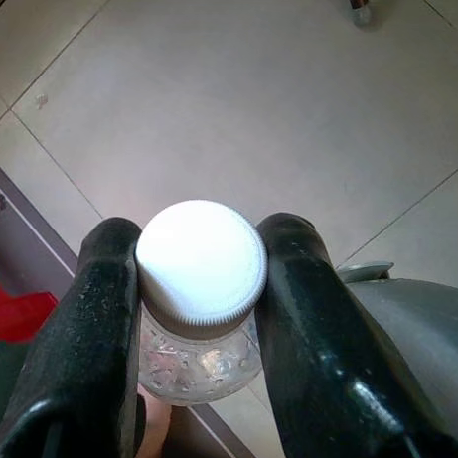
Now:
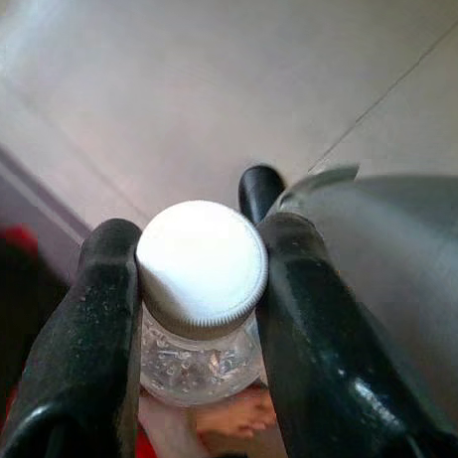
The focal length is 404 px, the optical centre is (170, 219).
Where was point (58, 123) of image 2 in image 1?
[97, 197]
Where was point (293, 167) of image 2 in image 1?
hidden
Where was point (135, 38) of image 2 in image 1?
[179, 129]
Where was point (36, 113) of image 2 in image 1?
[78, 186]
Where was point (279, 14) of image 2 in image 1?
[316, 123]
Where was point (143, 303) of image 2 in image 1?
on the gripper
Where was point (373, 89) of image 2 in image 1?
[400, 201]
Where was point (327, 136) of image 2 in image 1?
[354, 239]
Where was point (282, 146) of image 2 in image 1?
hidden
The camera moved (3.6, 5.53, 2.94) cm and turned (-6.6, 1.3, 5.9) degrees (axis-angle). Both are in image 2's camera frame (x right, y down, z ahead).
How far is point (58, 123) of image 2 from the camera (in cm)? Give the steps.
Same point in image 1: (97, 197)
Lens distortion: small
With the camera's turn undone = (97, 197) rotated by (6.6, -1.3, -5.9) degrees = (82, 158)
Disparity in y = 158 - 123 = 35 px
Pixels from centre = 158 - 219 = -61 px
Depth = (focal length × move down - pixels from centre × move ahead) / disparity = (404 × 5.53 - (-61) × 2.94) / 35 = (2234.12 - (-179.34)) / 35 = 2413.46 / 35 = 69.0 cm
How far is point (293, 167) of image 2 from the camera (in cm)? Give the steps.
Same point in image 1: hidden, so can't triangulate
Depth by eye ≈ 62.8 cm
